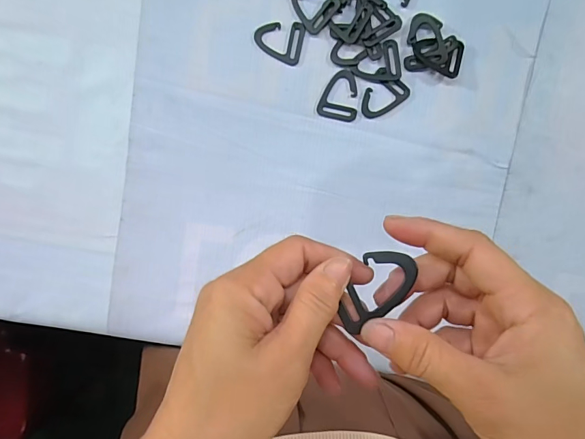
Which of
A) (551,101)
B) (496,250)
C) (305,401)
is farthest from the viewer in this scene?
(551,101)

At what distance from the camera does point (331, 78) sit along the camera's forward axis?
371 millimetres

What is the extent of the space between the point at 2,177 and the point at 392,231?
390 mm

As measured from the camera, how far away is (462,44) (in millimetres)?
358

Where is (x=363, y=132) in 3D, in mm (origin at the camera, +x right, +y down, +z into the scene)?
(66, -80, 376)

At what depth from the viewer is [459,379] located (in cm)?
16.4

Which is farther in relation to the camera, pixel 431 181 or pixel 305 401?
pixel 431 181

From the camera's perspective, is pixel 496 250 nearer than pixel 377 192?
Yes

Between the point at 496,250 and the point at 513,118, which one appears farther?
the point at 513,118

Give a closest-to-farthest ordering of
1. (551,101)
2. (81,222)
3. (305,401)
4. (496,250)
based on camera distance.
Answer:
1. (496,250)
2. (305,401)
3. (551,101)
4. (81,222)

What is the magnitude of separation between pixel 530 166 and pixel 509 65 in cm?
9.3

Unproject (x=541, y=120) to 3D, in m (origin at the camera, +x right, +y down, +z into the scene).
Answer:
(0.223, -0.089, 0.364)

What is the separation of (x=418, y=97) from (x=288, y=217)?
6.36 inches

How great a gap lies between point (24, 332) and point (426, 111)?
851 millimetres

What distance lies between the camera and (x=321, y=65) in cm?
37.0

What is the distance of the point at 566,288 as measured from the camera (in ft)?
1.255

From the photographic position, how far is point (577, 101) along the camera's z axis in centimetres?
36.1

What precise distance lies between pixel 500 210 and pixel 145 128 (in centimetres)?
34.2

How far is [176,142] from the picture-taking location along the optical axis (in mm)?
387

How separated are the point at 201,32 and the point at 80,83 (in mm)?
124

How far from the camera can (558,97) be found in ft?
1.186

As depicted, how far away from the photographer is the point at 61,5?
1.248 ft

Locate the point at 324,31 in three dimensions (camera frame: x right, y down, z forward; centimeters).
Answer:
(2.9, -17.0, 36.6)
